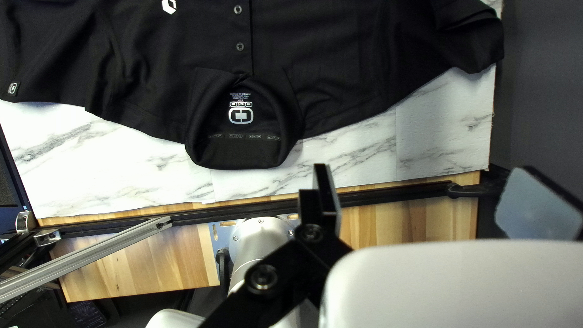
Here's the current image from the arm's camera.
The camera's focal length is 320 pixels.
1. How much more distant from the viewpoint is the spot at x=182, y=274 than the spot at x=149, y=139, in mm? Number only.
81
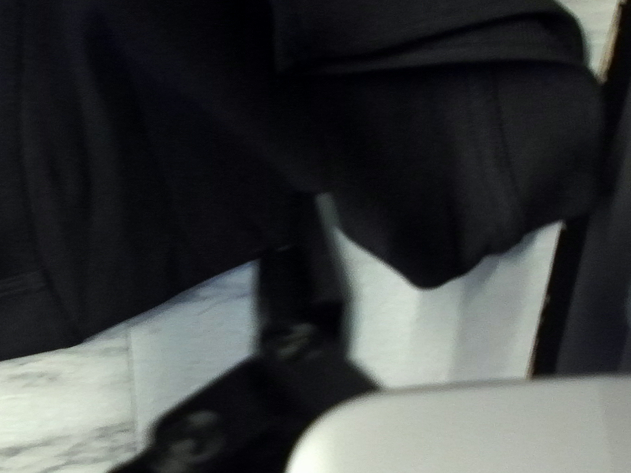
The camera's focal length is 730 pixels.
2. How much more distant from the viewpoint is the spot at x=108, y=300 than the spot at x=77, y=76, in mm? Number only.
42
